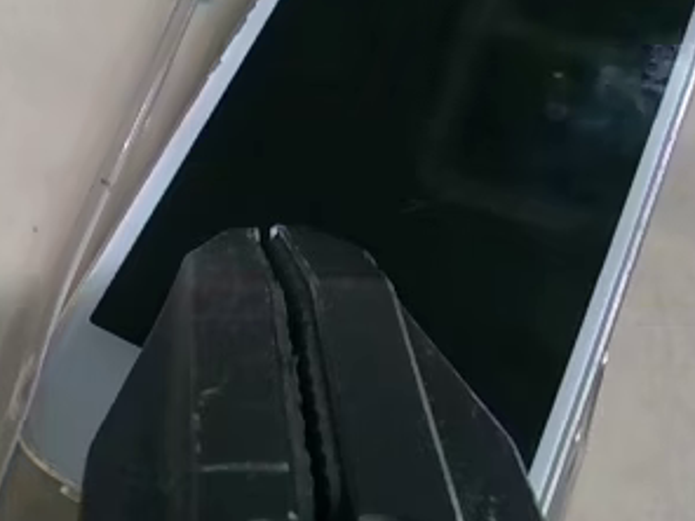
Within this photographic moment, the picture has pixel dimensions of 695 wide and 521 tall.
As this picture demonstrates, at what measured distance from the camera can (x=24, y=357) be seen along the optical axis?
0.321 ft

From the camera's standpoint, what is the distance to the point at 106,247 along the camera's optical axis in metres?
0.10

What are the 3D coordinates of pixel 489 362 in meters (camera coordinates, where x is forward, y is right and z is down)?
(0.105, 0.015, 0.011)

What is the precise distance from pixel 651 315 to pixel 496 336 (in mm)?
20

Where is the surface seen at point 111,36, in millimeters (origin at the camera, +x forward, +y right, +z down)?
(115, -30, -29)

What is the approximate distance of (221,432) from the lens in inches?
2.50

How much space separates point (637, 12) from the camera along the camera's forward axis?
134 millimetres

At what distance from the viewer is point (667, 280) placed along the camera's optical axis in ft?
0.38

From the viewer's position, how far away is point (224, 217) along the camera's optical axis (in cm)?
10.8

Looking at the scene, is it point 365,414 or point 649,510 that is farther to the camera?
point 649,510

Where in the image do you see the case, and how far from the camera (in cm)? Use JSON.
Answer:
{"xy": [146, 118], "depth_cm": 11.3}

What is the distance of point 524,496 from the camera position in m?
0.06

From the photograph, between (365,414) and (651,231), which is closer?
(365,414)

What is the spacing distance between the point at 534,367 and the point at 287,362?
4.1 cm

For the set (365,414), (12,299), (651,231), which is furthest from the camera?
(651,231)

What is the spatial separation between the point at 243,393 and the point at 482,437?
0.02 metres

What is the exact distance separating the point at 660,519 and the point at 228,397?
5.6 cm

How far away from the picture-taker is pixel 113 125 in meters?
0.11
